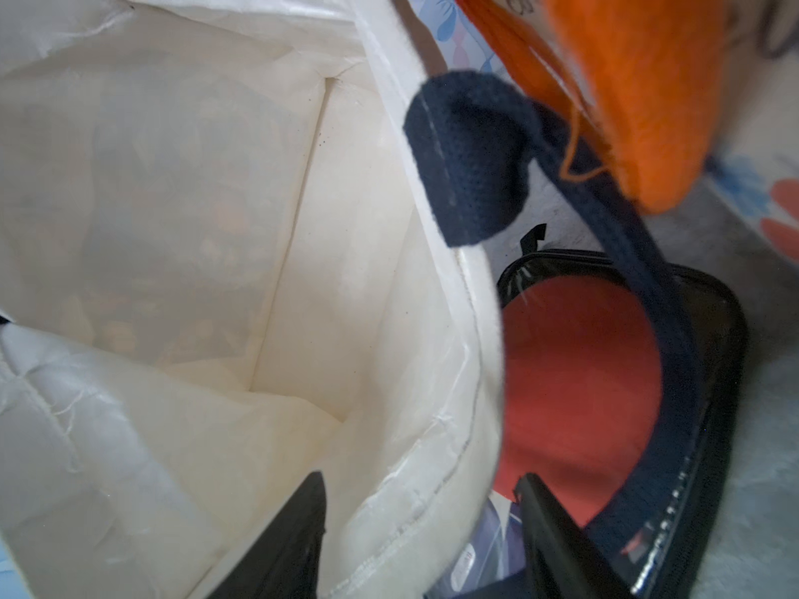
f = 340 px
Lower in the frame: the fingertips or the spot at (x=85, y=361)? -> The fingertips.
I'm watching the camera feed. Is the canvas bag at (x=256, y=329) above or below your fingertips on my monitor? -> Above.
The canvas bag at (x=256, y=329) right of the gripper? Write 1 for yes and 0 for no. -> 0
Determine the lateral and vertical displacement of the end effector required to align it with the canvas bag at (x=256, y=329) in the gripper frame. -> Left by 16.3 centimetres and down by 7.2 centimetres.
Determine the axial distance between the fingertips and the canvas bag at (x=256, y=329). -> About 19.9 centimetres.
